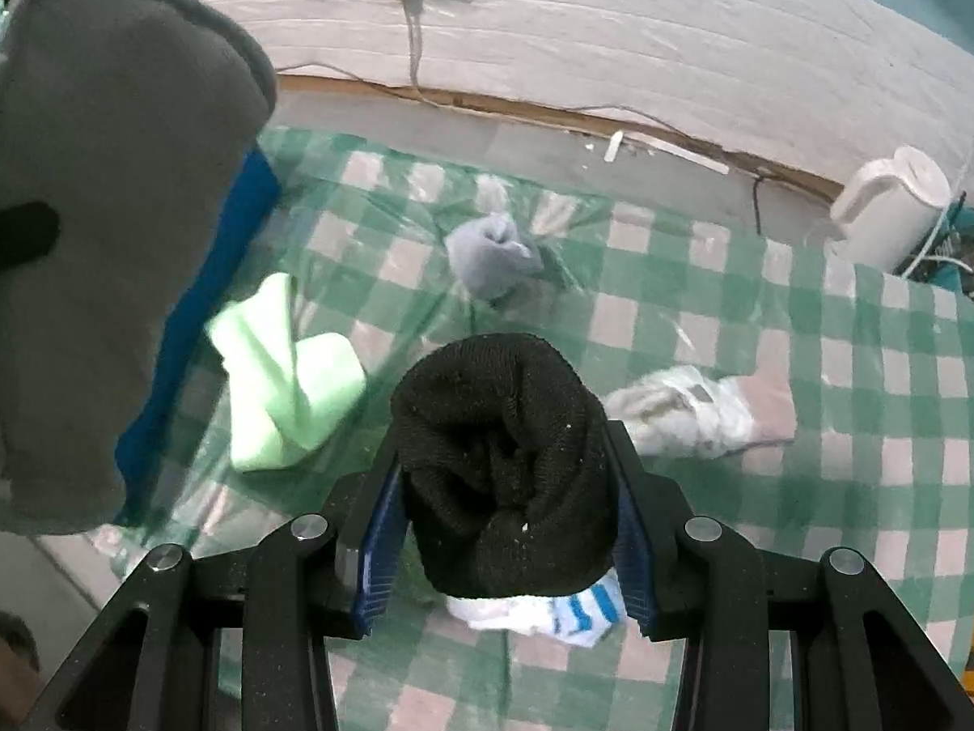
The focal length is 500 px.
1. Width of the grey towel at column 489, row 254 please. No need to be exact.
The grey towel at column 489, row 254 is approximately 5 cm in width.
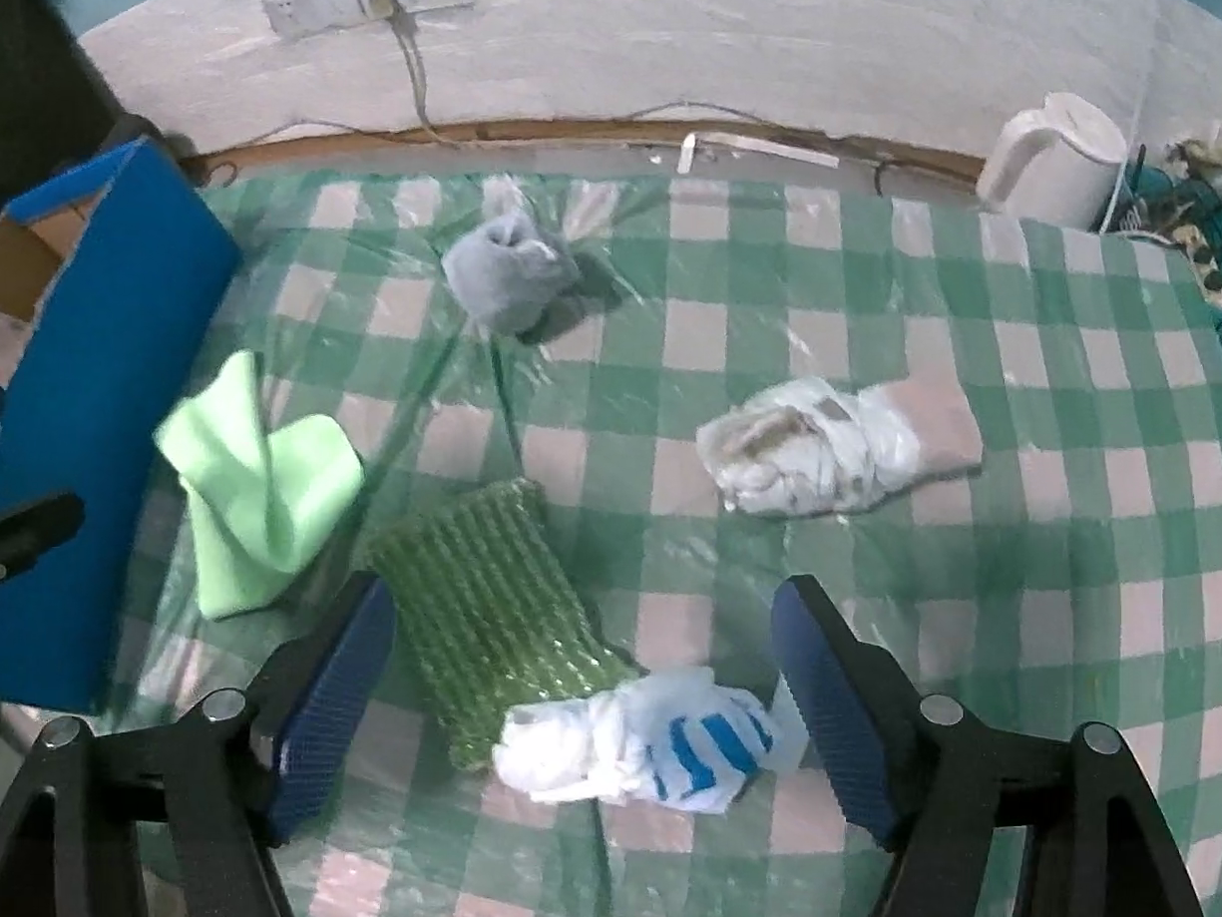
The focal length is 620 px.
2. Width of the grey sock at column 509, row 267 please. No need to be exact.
The grey sock at column 509, row 267 is approximately 5 cm in width.
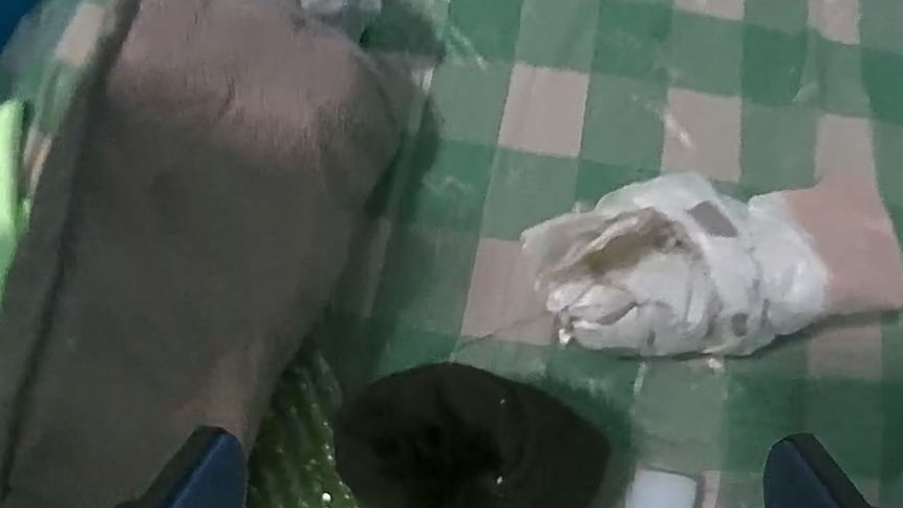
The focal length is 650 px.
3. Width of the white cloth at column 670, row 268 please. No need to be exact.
The white cloth at column 670, row 268 is approximately 5 cm in width.
